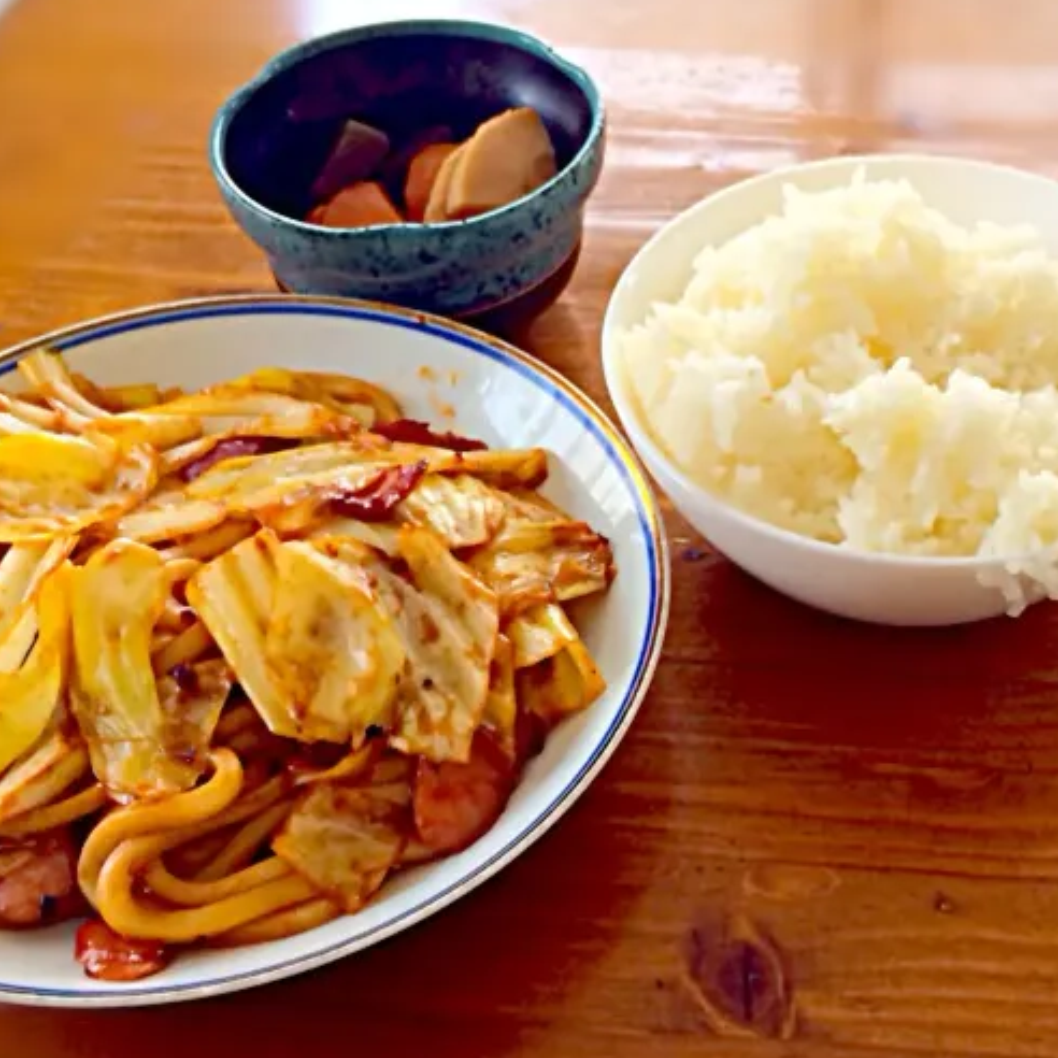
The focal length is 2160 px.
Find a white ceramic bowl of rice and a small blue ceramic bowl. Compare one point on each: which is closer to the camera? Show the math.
White ceramic bowl of rice: at (904, 383), depth ~ 53.7 cm
Small blue ceramic bowl: at (409, 106), depth ~ 66.7 cm
Depths: 53.7 < 66.7
Answer: white ceramic bowl of rice
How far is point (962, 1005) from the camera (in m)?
0.503
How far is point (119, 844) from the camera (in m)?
0.493
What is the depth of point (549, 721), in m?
0.528
